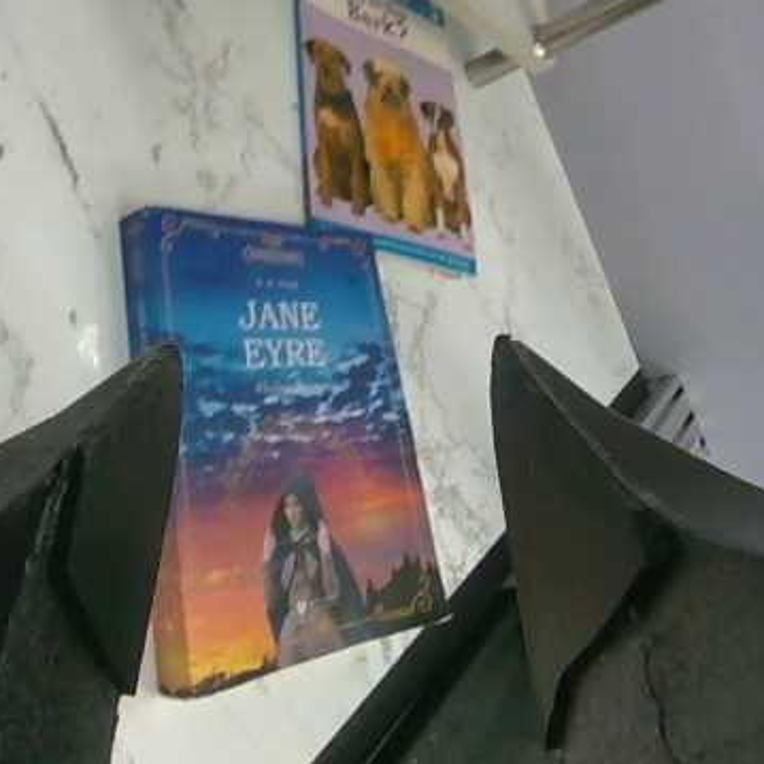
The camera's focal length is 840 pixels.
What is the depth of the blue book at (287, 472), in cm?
39.7
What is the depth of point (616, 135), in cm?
81.2
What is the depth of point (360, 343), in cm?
44.9
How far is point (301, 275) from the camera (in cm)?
43.5
